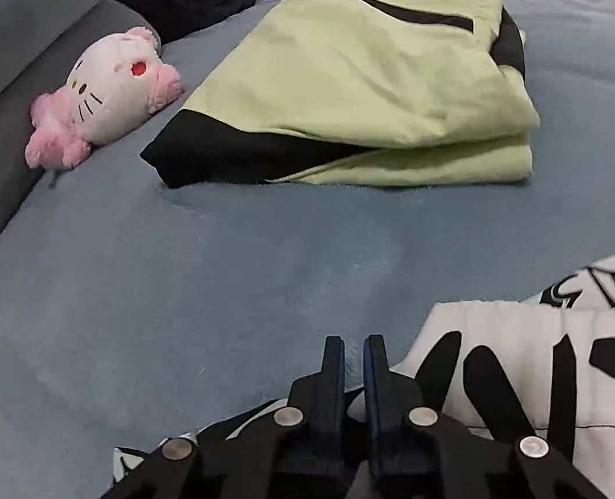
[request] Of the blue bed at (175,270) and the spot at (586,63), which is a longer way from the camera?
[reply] The spot at (586,63).
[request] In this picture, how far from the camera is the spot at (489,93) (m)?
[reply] Approximately 0.153 metres.
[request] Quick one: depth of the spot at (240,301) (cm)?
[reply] Approximately 16.4 centimetres.
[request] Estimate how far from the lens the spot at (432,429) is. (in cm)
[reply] Approximately 6.9 centimetres.
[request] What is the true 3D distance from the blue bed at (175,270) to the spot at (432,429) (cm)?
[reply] Approximately 16.2 centimetres.
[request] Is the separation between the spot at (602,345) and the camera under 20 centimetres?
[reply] Yes.
